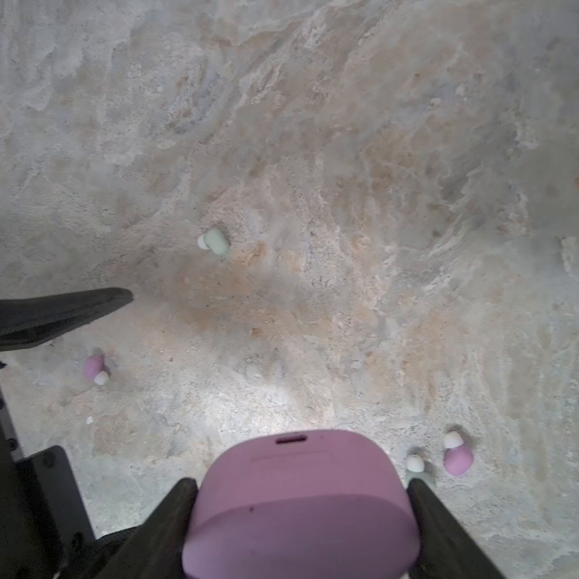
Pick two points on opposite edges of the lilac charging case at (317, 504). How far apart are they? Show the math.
True size ~ 5.2 cm
Edge pixels: (194, 504), (409, 504)
Apparent size = 409 - 194 = 215 px
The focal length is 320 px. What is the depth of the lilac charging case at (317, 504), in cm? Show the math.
Depth = focal length * true size / apparent size = 320 * 5.2 / 215 = 7.7 cm
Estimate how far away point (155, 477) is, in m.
0.312
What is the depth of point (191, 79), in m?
0.272
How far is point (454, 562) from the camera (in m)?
0.065
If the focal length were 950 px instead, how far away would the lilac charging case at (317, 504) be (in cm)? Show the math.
Depth = focal length * true size / apparent size = 950 * 5.2 / 215 = 23.0 cm
